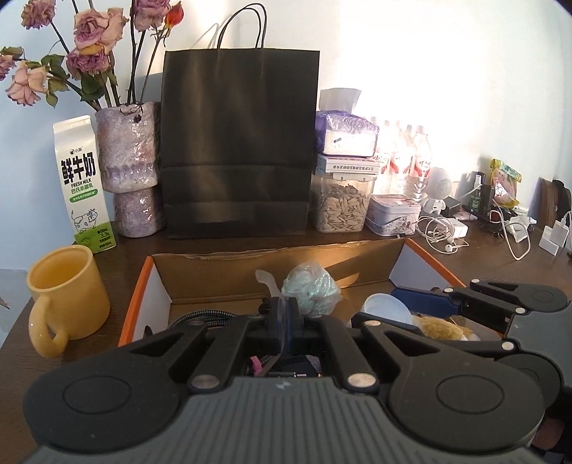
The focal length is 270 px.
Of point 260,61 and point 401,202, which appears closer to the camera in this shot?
point 260,61

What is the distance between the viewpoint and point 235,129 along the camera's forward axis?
1.309 feet

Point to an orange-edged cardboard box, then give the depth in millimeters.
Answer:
(137, 285), 220 millimeters

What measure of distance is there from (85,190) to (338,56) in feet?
1.766

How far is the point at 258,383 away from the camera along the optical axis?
0.190ft

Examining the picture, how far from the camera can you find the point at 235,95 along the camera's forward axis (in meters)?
0.376

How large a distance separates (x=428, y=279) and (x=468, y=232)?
389 millimetres

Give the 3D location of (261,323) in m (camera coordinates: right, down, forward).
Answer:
(-0.009, 0.033, 0.101)

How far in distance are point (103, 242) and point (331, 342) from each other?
0.452 metres

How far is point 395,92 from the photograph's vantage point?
505mm

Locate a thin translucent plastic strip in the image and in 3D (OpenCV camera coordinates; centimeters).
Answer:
(272, 285), at (-1.3, 5.4, 30.4)

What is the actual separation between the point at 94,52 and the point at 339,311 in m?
0.466

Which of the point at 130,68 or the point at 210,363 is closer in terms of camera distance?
the point at 210,363

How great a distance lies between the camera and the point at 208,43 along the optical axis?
0.400 m

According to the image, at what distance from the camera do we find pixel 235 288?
31.0 cm

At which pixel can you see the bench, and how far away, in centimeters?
[501,260], 43.8 centimeters

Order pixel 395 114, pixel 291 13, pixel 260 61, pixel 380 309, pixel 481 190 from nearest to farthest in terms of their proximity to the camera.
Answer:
1. pixel 380 309
2. pixel 260 61
3. pixel 291 13
4. pixel 395 114
5. pixel 481 190

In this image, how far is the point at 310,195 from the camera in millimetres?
505

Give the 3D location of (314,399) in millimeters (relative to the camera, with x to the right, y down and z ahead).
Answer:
(7, 37, 52)

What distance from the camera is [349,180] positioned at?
444mm
